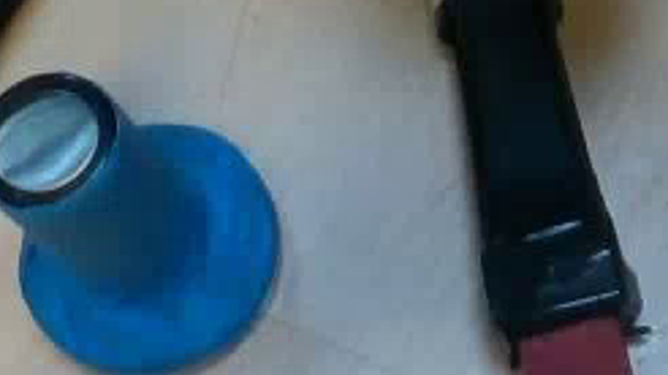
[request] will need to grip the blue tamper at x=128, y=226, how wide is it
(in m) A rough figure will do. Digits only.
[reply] 0.05
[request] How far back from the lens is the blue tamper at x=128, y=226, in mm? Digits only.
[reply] 288
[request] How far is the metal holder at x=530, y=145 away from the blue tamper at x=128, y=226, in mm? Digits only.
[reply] 75
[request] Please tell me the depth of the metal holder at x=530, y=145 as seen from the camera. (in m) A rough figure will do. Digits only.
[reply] 0.31
